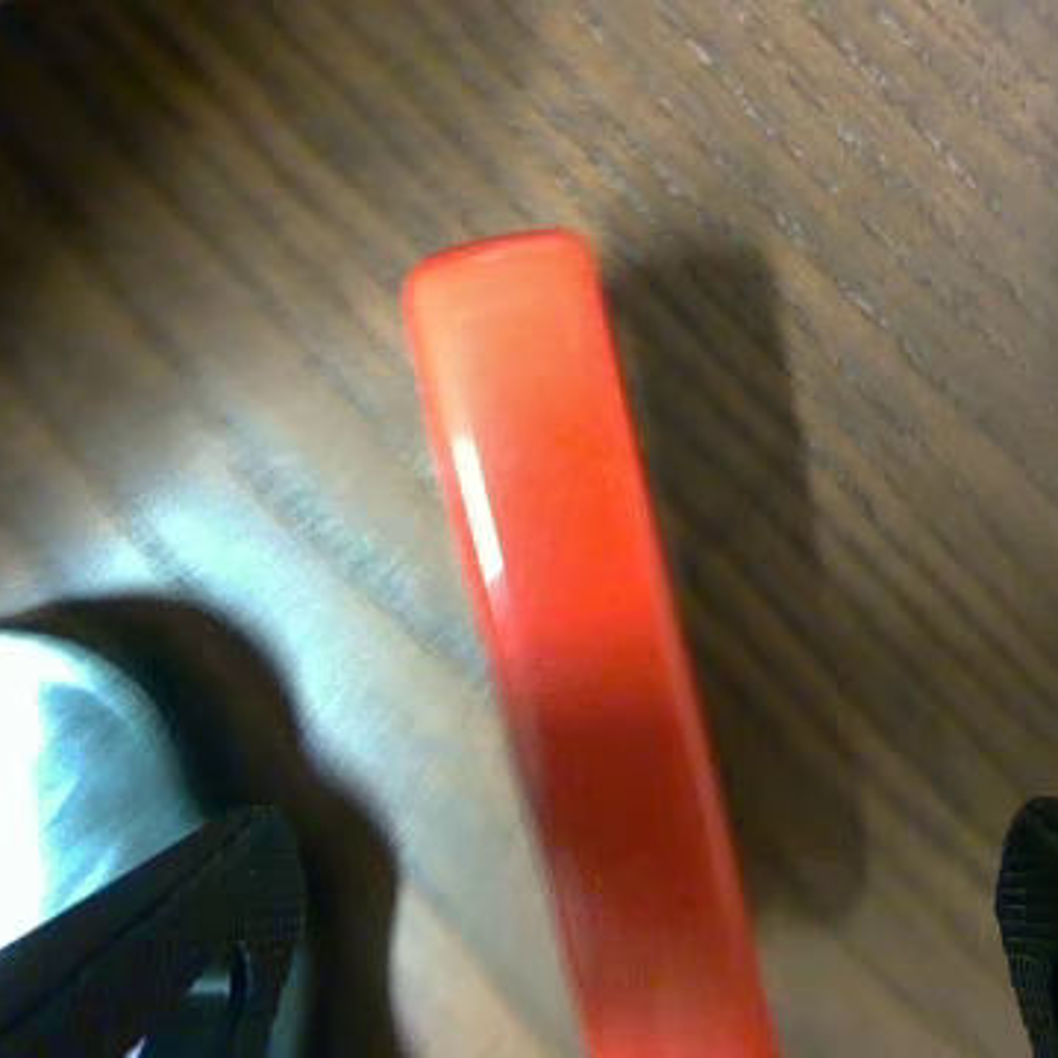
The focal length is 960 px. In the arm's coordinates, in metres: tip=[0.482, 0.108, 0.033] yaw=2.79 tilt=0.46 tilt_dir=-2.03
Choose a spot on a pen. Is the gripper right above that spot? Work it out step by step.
Pen: pixel (577, 706)
Going straight down, the gripper lands at: (636, 854)
Error right in the image ≈ -0.006 m
Error up in the image ≈ 0.016 m
Image right, in the arm's axes = (cos(yaw), sin(yaw)) = (cos(2.79), sin(2.79)) = (-0.939, 0.344)
Image up, in the arm's axes = (-sin(yaw), cos(yaw)) = (-0.344, -0.939)
Move = error right * image right + error up * image up = -0.006 * (-0.939, 0.344) + 0.016 * (-0.344, -0.939) = (0.000, -0.017) m
Goal = tip + move = (0.482, 0.108) + (0.000, -0.017) = (0.482, 0.091) m
Length of the move = sqrt(0.000^2 + (-0.017)^2) = 0.017 m
Lined up (within 0.02 m)? 0.017 < 0.02, so yes
